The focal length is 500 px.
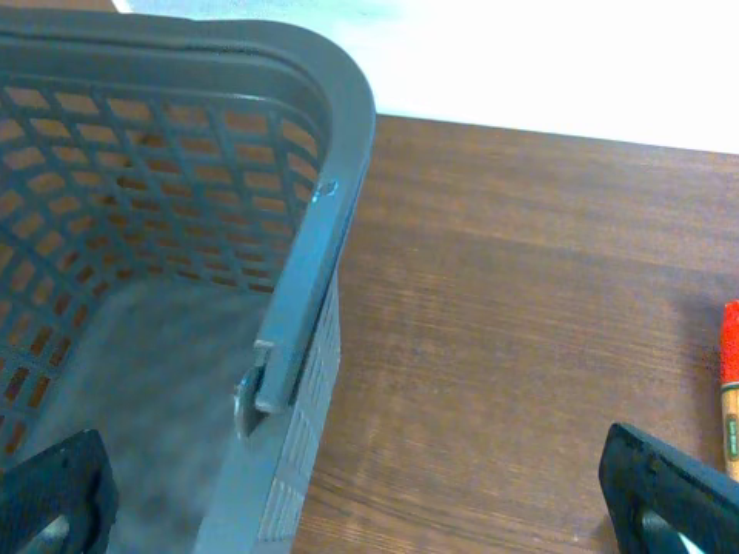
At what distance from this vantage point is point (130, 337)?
1.410 feet

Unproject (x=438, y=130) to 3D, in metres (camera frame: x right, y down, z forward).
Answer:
(0.078, -0.168, 0.572)

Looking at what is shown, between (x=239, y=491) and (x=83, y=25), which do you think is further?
(x=83, y=25)

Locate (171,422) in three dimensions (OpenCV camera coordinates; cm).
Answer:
(-15.8, 11.6, 39.4)

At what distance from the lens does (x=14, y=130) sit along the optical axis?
1.035ft

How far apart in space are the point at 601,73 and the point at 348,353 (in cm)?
36.2

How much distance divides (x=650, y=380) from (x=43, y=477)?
1.470 ft

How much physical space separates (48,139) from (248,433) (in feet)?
0.88

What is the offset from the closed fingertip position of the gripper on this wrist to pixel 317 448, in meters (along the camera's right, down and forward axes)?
(-0.040, 0.108, 0.316)

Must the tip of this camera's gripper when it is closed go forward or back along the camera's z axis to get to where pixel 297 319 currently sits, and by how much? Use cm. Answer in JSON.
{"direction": "forward", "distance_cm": 6.6}

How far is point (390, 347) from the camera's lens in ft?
1.48

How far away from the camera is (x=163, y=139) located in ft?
0.95

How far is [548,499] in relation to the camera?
1.251 ft

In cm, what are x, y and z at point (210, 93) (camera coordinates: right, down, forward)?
(-8.2, -9.4, 25.4)

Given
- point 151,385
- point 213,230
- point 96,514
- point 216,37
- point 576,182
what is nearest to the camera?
point 96,514

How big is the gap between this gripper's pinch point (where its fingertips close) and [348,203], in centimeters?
10.8

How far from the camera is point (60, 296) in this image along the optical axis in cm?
40.0

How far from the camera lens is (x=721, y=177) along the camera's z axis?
1.668ft

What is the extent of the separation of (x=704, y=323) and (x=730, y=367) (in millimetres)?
54

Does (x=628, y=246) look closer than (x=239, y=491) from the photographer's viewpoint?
No

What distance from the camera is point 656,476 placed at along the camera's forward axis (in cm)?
7.8

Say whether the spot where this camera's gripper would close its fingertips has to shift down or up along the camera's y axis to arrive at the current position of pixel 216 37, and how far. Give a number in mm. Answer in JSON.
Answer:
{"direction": "up", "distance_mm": 148}

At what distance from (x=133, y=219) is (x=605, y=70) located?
1.472 ft

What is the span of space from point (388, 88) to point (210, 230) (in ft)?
0.99

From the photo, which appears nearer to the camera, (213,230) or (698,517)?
(698,517)

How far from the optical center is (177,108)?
0.916 ft

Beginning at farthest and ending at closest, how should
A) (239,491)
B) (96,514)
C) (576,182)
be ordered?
(576,182)
(239,491)
(96,514)
